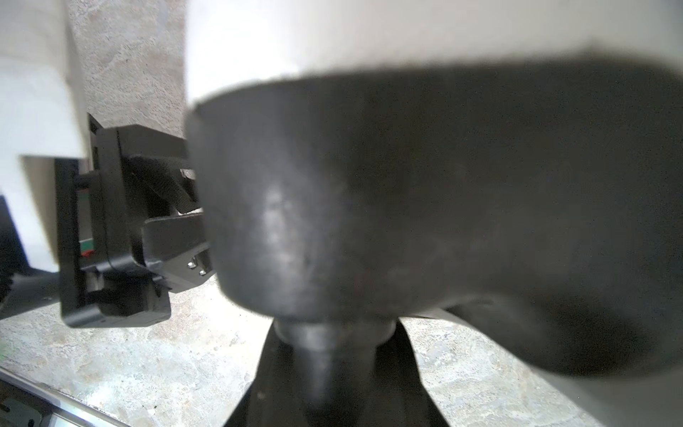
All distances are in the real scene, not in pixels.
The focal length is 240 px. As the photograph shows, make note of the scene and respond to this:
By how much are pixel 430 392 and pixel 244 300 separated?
0.897ft

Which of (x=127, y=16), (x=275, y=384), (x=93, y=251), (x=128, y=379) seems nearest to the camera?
(x=275, y=384)

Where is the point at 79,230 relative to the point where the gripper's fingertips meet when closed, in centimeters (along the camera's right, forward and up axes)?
(-12.0, 2.2, 5.1)

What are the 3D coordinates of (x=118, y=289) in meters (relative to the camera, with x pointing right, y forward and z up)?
(-0.112, 0.127, -0.029)

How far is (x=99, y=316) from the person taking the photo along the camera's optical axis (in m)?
0.117

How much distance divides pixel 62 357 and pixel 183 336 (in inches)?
5.82

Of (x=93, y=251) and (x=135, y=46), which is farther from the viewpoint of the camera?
(x=135, y=46)

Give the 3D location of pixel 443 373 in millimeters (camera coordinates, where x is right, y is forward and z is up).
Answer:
(116, 242, -136)

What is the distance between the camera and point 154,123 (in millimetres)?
246

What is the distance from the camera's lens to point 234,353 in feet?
0.838

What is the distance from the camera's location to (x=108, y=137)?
0.435ft

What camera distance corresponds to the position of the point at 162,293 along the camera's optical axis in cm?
15.1

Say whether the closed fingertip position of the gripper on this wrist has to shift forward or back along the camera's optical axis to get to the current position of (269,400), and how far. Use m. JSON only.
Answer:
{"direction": "back", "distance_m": 0.046}

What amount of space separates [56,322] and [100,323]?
0.247 m

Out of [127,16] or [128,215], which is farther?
[127,16]

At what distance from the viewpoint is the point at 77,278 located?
0.113 m

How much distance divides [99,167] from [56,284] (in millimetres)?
57

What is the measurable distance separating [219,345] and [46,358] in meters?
0.207

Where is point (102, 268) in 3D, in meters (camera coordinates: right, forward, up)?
(-0.108, 0.115, -0.017)

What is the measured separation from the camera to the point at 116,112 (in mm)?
248

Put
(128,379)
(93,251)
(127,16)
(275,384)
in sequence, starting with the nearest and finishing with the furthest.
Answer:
(275,384) < (93,251) < (127,16) < (128,379)

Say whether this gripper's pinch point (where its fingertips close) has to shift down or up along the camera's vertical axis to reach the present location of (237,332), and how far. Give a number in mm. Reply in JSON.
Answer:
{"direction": "down", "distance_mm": 51}

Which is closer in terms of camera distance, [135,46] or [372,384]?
[372,384]

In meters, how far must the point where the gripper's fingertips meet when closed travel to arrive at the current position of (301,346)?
0.055

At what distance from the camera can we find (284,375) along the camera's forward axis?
52mm

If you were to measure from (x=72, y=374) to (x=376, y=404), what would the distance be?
0.392m

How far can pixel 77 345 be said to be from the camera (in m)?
0.268
